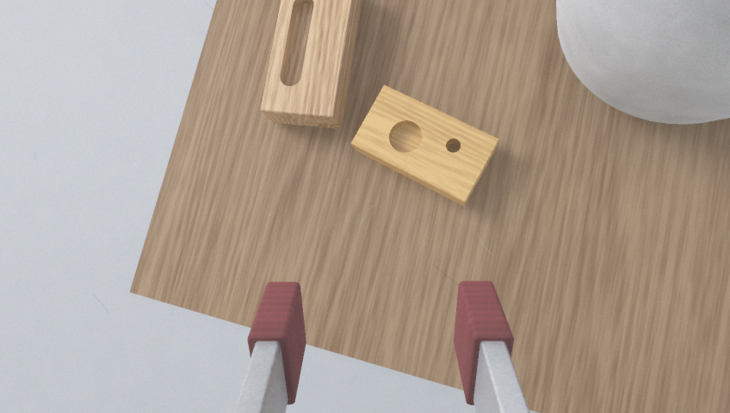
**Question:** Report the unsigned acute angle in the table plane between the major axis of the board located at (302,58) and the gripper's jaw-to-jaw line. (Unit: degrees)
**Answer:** 81

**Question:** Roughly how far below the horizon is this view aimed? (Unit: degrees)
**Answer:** 77

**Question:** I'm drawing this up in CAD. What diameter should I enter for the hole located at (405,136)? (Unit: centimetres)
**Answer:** 1.7

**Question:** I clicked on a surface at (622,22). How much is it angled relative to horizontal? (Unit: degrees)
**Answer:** 86

